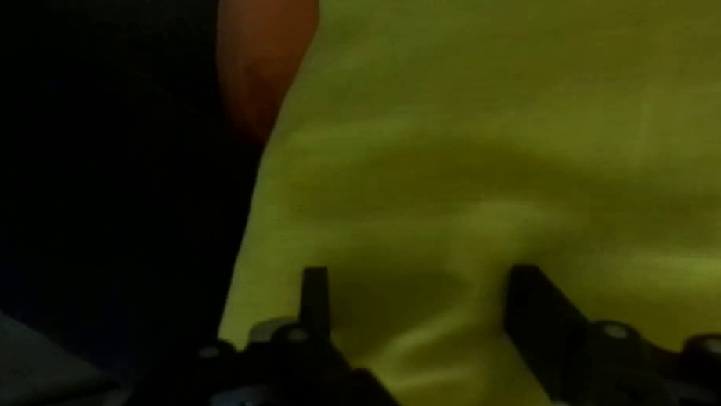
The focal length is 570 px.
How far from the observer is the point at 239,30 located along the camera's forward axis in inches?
13.62

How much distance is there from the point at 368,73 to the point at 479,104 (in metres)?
0.04

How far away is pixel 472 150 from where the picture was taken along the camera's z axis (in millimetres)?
175

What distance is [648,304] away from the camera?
17.0 centimetres

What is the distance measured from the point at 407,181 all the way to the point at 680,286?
8.3cm

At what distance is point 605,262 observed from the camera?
172 millimetres

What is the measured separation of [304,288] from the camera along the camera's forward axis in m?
0.15

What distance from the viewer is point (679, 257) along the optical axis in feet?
0.56

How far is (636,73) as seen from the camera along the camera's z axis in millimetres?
172

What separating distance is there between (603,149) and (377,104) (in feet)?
0.22

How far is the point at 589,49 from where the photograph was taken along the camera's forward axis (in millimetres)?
174

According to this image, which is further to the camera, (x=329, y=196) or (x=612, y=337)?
(x=329, y=196)

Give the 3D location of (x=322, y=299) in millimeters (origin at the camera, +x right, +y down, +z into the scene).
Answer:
(-10, 24, 144)

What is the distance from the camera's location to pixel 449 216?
175mm

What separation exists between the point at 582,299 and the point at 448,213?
4.6 cm

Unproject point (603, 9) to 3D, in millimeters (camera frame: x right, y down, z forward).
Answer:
(70, -56, 174)

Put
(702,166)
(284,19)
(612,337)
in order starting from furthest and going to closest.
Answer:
(284,19) > (702,166) > (612,337)

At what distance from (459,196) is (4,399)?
1.798 ft

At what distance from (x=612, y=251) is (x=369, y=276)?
70 millimetres

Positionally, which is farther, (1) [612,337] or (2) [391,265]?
(2) [391,265]

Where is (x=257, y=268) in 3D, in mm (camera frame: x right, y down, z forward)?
(-33, 21, 180)

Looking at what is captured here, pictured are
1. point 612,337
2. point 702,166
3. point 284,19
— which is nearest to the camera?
point 612,337

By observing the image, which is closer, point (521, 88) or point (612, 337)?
point (612, 337)
